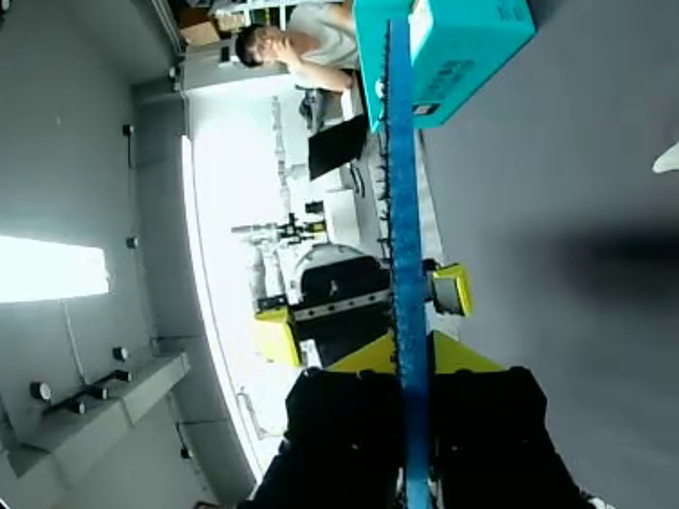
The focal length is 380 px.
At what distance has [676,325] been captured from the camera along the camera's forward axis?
0.242 metres

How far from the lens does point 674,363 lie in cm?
24.7

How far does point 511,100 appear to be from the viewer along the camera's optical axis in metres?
0.440

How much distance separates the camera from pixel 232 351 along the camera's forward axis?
4799 mm

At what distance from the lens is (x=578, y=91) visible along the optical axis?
1.021 feet

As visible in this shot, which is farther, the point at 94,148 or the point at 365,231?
the point at 94,148

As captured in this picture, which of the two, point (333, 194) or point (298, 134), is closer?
point (333, 194)

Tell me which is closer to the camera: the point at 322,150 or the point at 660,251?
the point at 660,251

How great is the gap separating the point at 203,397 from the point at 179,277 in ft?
5.438

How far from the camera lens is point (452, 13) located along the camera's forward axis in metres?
0.334

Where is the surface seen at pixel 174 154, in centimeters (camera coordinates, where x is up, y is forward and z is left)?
(124.2, 470.1, 229.6)

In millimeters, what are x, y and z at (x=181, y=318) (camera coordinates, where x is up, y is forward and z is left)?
(-902, 4744, 2130)

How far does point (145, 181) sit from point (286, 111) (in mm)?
2196

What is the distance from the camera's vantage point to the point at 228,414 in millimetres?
4787

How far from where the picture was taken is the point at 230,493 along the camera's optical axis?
4.807 metres

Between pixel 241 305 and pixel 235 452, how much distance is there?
2187 millimetres

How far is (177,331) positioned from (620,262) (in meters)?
5.191
